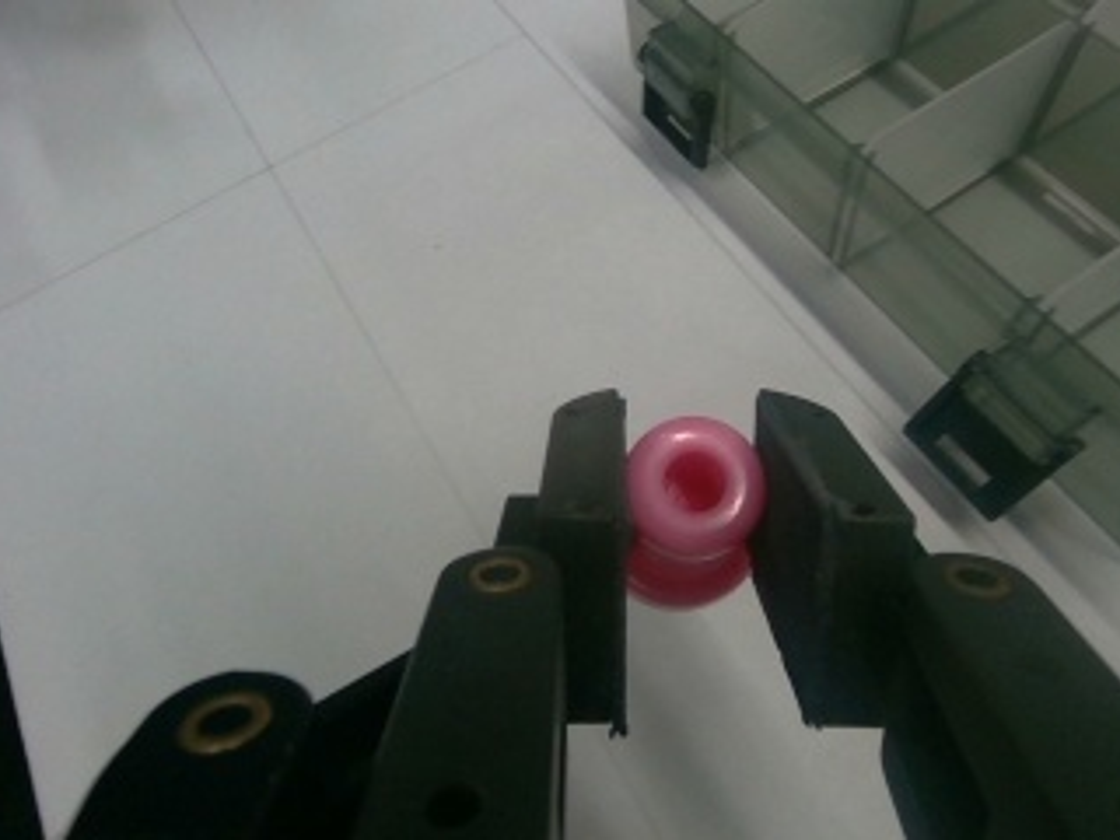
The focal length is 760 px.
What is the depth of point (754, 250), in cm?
20.2
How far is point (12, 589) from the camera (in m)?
0.18
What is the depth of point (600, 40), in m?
0.24
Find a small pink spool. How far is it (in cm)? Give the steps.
Location: (694, 474)
Edge pixels: (696, 418), (696, 603)
Size in the image = 603 − 418 = 185 px
Physical size ≈ 2.4 cm
Distance = focal length × physical size ÷ size in the image = 760 × 2.4 ÷ 185 = 9.9 cm
